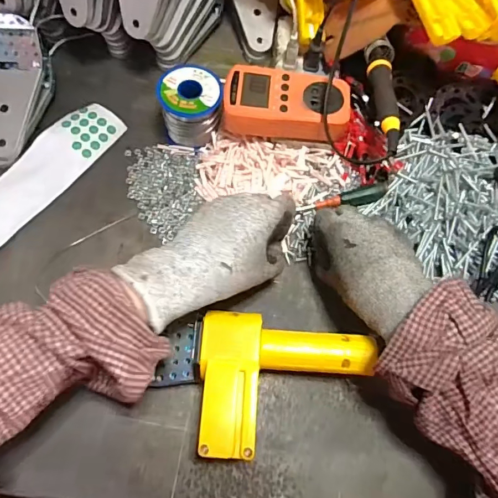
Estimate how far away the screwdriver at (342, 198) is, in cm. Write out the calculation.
Opposite edges: (296, 210), (387, 190)
Physical size across the line of sight ≈ 9.7 cm
Apparent size = √((387 - 296)² + (210 - 190)²) = 93 px
Focal length ≈ 420 px
Depth = focal length · physical size / apparent size = 420 · 9.7 / 93 = 43.8 cm
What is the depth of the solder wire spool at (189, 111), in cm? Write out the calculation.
Opposite edges: (190, 64), (190, 147)
Physical size across the line of sight ≈ 8.9 cm
Apparent size = 147 - 64 = 83 px
Depth = focal length · physical size / apparent size = 420 · 8.9 / 83 = 45.0 cm
